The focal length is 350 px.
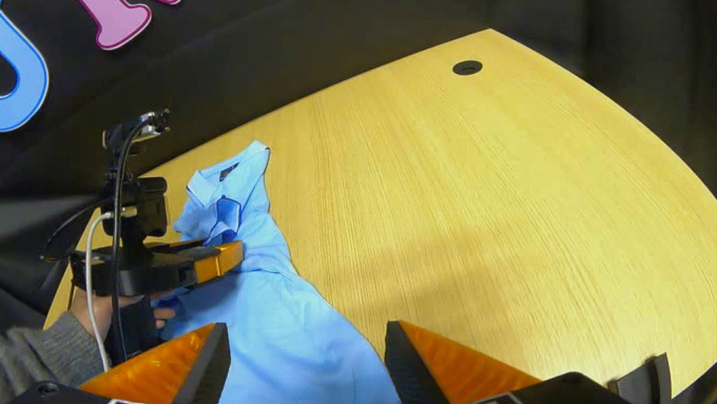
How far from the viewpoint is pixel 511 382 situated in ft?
0.302

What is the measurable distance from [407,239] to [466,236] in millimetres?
63

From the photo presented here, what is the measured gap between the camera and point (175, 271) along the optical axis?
0.250 m

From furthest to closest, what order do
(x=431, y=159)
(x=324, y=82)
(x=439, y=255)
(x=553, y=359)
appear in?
1. (x=324, y=82)
2. (x=431, y=159)
3. (x=439, y=255)
4. (x=553, y=359)

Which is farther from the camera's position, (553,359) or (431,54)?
(431,54)

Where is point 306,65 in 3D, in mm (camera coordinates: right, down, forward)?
(-92, -294, 590)

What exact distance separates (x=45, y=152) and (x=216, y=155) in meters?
0.439

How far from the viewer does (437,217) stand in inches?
14.08

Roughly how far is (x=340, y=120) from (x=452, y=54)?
273mm

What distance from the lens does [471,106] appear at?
18.10 inches

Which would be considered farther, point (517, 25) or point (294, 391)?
point (517, 25)

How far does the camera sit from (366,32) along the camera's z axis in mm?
561

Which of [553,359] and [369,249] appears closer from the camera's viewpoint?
[553,359]

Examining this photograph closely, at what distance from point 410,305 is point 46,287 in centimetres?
110.7

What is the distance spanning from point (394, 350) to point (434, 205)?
0.823ft

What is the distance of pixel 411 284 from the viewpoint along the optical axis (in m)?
0.316

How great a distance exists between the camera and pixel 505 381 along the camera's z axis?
93 millimetres

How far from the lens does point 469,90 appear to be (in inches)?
19.12

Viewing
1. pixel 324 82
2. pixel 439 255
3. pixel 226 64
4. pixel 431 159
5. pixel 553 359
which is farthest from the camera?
pixel 324 82

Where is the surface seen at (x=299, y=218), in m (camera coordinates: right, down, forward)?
(-0.074, 0.025, 0.426)

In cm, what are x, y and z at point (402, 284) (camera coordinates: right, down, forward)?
(4.4, 9.0, 31.9)

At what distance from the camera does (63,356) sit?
18.5 centimetres

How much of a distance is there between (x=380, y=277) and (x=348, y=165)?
0.201m
